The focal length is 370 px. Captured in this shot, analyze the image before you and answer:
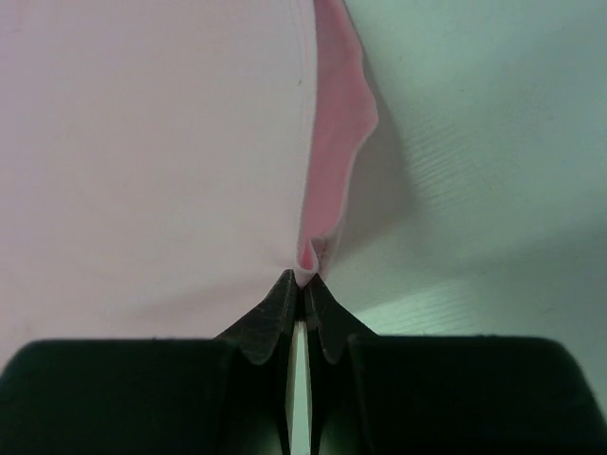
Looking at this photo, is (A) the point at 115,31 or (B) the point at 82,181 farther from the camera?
(B) the point at 82,181

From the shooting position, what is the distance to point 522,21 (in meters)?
0.203

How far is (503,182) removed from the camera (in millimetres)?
211

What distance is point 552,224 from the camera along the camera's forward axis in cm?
20.2

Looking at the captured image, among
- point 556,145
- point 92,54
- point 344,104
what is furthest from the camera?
point 92,54

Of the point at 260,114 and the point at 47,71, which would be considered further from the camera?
the point at 47,71

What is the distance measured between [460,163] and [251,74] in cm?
16.5

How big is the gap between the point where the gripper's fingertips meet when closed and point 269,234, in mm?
132

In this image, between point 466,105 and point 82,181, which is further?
point 82,181

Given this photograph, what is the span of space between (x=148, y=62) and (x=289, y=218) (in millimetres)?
198

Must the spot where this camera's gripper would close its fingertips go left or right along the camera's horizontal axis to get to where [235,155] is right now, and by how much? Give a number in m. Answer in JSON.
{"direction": "left", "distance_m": 0.048}

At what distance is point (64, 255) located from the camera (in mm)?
396

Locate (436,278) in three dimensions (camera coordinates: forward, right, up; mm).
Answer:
(231, 84, -32)

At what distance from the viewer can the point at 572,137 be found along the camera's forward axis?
196mm

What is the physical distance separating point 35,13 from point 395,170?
42.5cm

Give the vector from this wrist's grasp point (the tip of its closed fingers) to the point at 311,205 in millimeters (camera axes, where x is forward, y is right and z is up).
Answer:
(106, 10, 33)

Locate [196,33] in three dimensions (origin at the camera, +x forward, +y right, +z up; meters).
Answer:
(0.302, -0.085, 0.157)

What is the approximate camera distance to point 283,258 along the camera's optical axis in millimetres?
273

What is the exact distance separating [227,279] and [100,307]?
0.166 meters

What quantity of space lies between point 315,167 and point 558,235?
14.9cm

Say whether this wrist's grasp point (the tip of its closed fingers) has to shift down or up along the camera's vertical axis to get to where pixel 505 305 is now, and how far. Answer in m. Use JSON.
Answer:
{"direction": "down", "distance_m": 0.027}

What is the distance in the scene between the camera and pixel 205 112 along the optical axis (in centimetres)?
30.2

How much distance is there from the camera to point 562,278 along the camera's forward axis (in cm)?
20.1

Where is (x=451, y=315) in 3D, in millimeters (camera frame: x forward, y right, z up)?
(228, 92, -55)

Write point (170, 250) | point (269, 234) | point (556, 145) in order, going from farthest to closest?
point (170, 250) → point (269, 234) → point (556, 145)

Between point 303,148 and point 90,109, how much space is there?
24.1 cm

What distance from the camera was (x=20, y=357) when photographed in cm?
3.3
